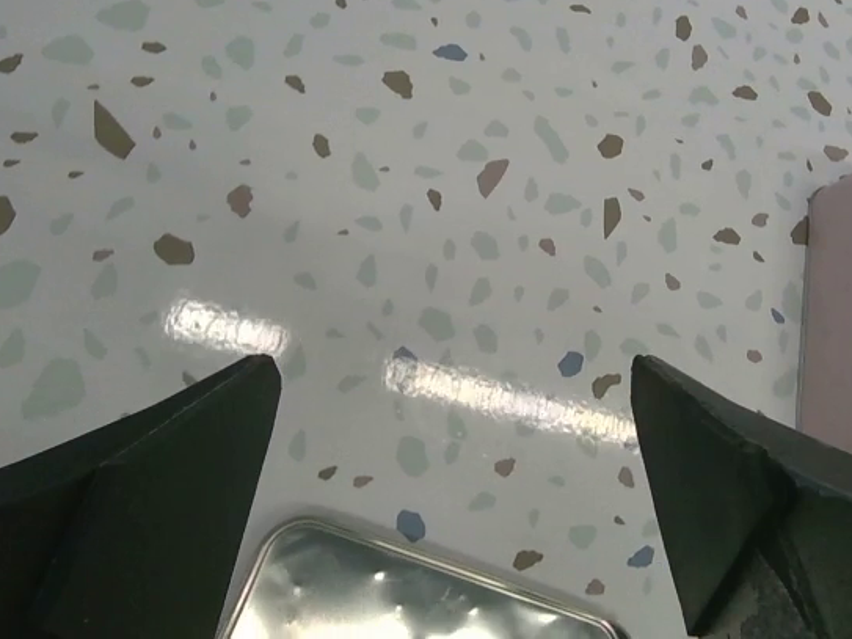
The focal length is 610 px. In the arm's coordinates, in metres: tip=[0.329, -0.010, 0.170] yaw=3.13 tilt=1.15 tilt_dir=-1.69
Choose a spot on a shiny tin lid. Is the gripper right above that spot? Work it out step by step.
Shiny tin lid: pixel (415, 583)
Spot straight below the gripper: (384, 411)
Gap right in the picture ≈ 0.018 m
Gap up in the picture ≈ -0.077 m
Picture right, in the arm's axes = (cos(yaw), sin(yaw)) = (cos(3.13), sin(3.13)) = (-1.000, 0.012)
Picture up, in the arm's axes = (-sin(yaw), cos(yaw)) = (-0.012, -1.000)
Move = gap right × picture right + gap up × picture up = 0.018 × (-1.000, 0.012) + (-0.077) × (-0.012, -1.000) = (-0.017, 0.077) m
Goal = tip + move = (0.329, -0.010) + (-0.017, 0.077) = (0.312, 0.067) m
Distance to move = √((-0.017)² + 0.077²) = 0.079 m
Lined up (within 0.02 m)? 0.079 ≥ 0.02, so no
